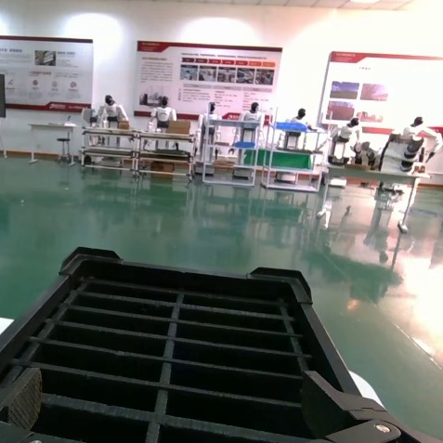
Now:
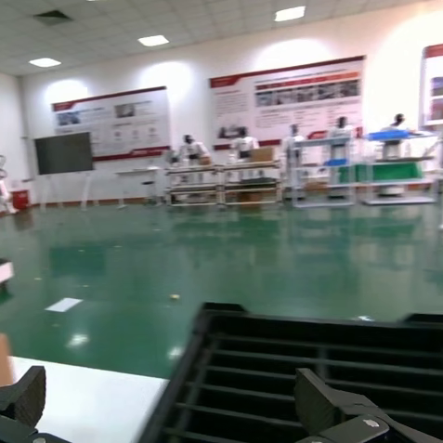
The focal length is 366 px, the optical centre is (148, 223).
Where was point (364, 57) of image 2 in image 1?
[281, 49]
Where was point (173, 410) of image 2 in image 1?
[24, 344]
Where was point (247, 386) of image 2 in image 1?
[103, 324]
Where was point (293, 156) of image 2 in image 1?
[207, 133]
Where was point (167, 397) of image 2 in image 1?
[19, 330]
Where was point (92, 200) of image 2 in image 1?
[1, 150]
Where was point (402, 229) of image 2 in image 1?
[289, 213]
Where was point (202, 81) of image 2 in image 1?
[131, 42]
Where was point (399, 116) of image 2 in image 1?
[302, 111]
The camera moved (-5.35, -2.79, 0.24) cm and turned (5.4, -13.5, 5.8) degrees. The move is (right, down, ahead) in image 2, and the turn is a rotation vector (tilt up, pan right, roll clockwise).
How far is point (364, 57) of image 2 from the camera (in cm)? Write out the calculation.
In image 1: (281, 49)
Lens distortion: small
With the camera's turn undone = (281, 49) rotated by (-5.4, 13.5, -5.8) degrees = (362, 55)
Disparity in x = 362 - 364 = -2 px, too small to triangulate
Depth ≈ 559.1 cm
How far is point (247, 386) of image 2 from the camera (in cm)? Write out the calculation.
In image 1: (103, 324)
Lens distortion: small
With the camera's turn undone = (103, 324) rotated by (-5.4, 13.5, -5.8) degrees = (202, 362)
Disparity in x = 202 - 247 = -45 px
Pixels from centre = 202 - 148 = 54 px
Depth = (focal length × move right - pixels from centre × move ahead) / disparity = (366 × (-5.35) - 54 × 0.24) / (-45) = (-1958.1 - 12.96) / (-45) = -1971.06 / (-45) = 43.8 cm
